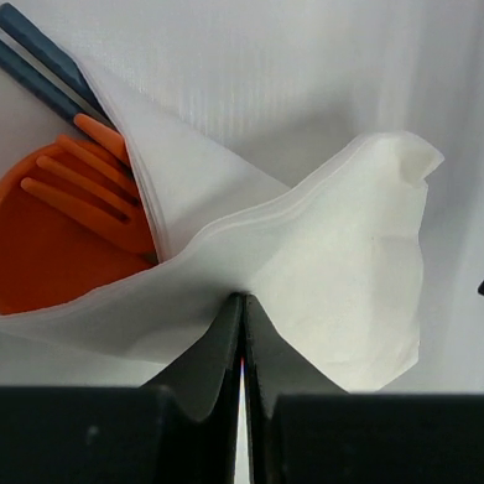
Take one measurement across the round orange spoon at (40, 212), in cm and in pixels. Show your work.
Physical size ≈ 3.5 cm
Opposite edges: (19, 162), (76, 298)
Size in the image = √((76 − 19)² + (298 − 162)²) = 147 px
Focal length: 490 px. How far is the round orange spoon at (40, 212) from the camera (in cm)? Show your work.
Distance = focal length × physical size ÷ size in the image = 490 × 3.5 ÷ 147 = 11.7 cm
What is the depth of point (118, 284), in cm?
11.8
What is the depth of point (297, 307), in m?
0.165
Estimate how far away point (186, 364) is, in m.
0.094
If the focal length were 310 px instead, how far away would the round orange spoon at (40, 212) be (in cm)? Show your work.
Distance = focal length × physical size ÷ size in the image = 310 × 3.5 ÷ 147 = 7.4 cm
